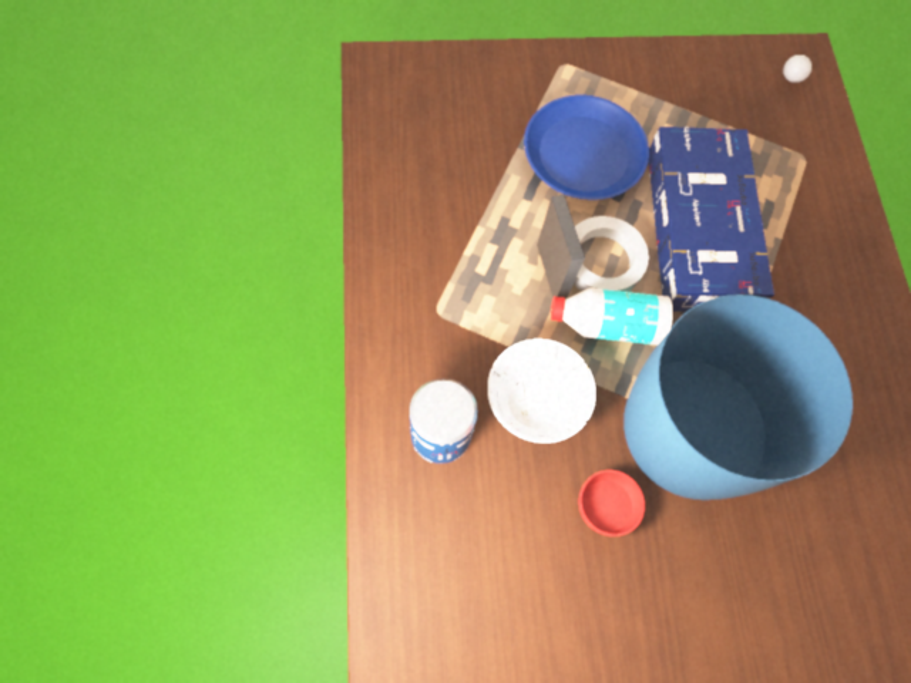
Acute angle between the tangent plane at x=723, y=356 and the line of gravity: 7°
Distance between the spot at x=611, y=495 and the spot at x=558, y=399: 13cm
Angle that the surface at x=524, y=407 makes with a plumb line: 90°
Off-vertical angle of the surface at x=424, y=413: 90°
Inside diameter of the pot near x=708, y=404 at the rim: 20cm
